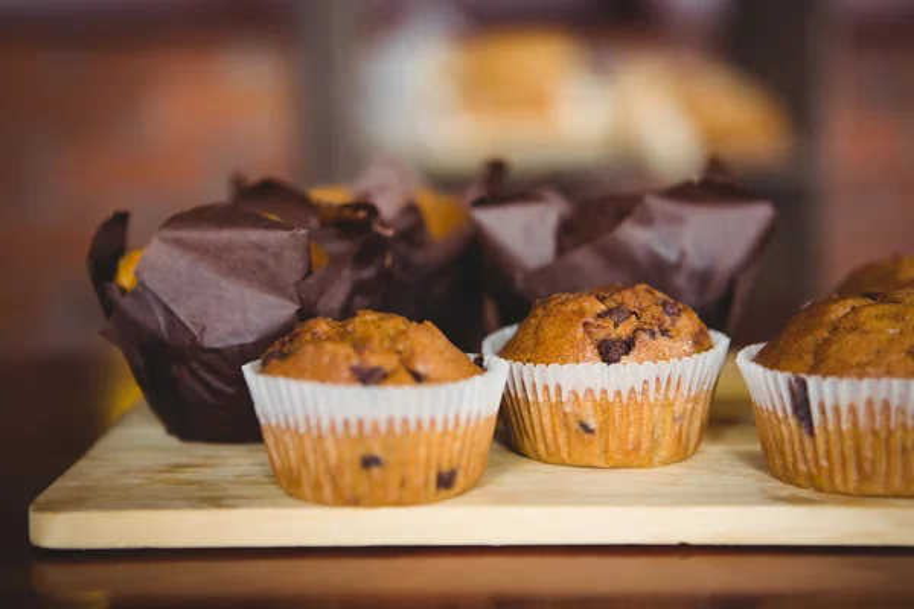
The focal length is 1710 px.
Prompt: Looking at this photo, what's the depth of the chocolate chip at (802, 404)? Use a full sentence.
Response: From the lens, the chocolate chip at (802, 404) is about 46.3 centimeters away.

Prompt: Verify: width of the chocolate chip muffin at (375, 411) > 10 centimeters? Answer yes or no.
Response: No.

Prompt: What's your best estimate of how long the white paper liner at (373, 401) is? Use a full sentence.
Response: The longest visible dimension of the white paper liner at (373, 401) is 6.4 centimeters.

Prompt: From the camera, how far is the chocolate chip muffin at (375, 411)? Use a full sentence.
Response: From the lens, the chocolate chip muffin at (375, 411) is about 44.7 centimeters away.

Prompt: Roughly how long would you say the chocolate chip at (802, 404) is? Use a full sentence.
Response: The overall length of the chocolate chip at (802, 404) works out to 1.7 centimeters.

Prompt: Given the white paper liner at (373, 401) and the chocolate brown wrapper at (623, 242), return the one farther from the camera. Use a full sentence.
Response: Between the chocolate brown wrapper at (623, 242) and the white paper liner at (373, 401), the one that lies farther from the camera is the chocolate brown wrapper.

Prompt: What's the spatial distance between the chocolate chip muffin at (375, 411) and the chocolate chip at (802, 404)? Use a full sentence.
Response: In the real scene, the chocolate chip muffin at (375, 411) and the chocolate chip at (802, 404) are separated by 11.6 centimeters, point to point.

